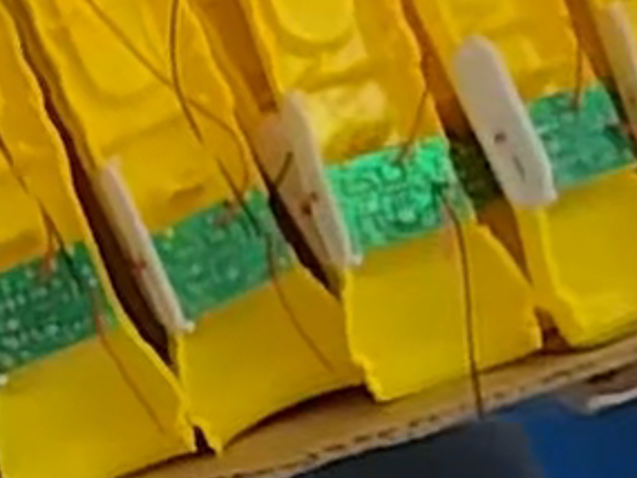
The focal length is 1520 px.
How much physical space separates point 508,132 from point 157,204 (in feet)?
0.315

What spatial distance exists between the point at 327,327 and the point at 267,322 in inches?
1.16

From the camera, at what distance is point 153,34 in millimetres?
415

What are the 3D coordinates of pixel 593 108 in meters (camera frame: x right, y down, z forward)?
(0.075, -0.036, 0.432)

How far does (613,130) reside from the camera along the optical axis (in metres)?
0.432

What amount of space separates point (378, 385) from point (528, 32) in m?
0.112

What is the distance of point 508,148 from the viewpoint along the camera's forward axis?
0.417 meters

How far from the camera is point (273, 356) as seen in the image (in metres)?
0.438

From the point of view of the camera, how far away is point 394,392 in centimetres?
40.7

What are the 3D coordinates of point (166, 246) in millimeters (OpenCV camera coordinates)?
(-41, 2, 409)

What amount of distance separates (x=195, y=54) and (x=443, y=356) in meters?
0.106

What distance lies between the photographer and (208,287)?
1.352ft

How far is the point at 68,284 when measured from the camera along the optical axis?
39.8 centimetres

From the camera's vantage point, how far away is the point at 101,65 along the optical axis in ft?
1.371

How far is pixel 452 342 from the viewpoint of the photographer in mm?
405

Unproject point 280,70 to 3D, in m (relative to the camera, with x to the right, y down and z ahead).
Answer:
(-0.011, -0.047, 0.429)

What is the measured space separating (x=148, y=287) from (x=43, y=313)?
34mm
